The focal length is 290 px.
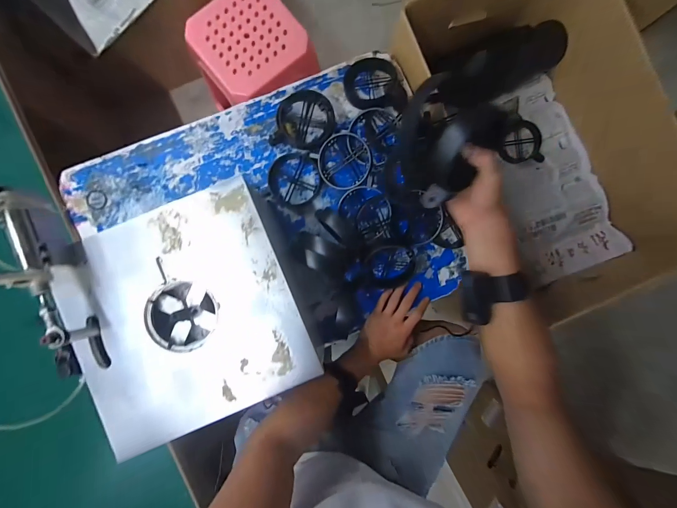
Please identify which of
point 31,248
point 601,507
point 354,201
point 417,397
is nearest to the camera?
point 31,248

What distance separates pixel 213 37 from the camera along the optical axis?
0.838 meters

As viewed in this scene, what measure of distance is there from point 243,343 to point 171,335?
11.0 centimetres

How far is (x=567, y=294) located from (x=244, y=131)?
766mm

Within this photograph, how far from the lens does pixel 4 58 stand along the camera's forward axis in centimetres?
77.6

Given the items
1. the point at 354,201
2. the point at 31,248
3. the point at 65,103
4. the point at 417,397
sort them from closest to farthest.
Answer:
1. the point at 31,248
2. the point at 417,397
3. the point at 354,201
4. the point at 65,103

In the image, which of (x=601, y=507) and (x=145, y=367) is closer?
(x=145, y=367)

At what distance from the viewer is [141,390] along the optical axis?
1.295 feet

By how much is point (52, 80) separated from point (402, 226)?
3.660 feet

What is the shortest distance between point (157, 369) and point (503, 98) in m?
0.935

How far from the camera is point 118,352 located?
0.398 meters

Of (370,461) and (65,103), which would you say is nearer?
(370,461)

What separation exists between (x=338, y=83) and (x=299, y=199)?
0.812 feet

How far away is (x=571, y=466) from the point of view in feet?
2.184

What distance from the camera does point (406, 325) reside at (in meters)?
0.539

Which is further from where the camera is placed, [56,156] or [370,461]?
[56,156]

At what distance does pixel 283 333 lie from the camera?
1.320ft

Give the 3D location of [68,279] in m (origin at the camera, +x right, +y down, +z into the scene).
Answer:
(-0.365, 0.034, 0.395)

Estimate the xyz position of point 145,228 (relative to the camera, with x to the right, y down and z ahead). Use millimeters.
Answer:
(-266, -35, 402)

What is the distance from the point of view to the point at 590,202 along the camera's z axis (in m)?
0.730

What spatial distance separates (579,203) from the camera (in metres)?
0.751

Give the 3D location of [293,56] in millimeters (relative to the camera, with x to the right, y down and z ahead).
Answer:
(-129, -572, 844)

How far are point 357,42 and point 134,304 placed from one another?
1458mm
